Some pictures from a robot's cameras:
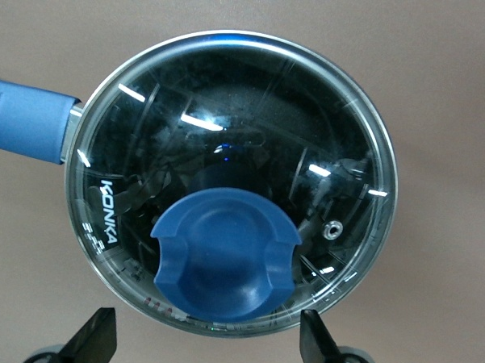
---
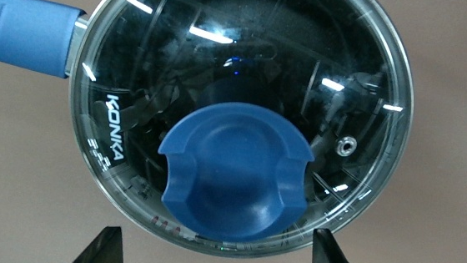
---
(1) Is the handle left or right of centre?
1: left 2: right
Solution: 1: left
